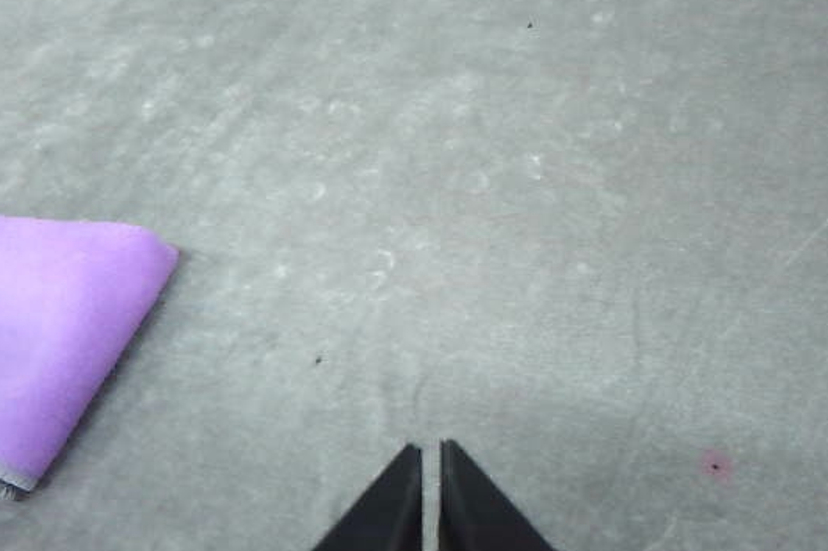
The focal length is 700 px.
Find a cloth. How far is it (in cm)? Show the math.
Location: (33, 304)
Edges: (32, 488), (50, 221)
Apparent size = √((50 - 32)² + (488 - 221)²) = 268 px
Real size ≈ 12.1 cm
Distance from the camera = focal length × real size / apparent size = 700 × 12.1 / 268 = 31.6 cm
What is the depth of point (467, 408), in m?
0.271
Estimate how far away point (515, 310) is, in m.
0.294
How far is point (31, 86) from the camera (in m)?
0.471
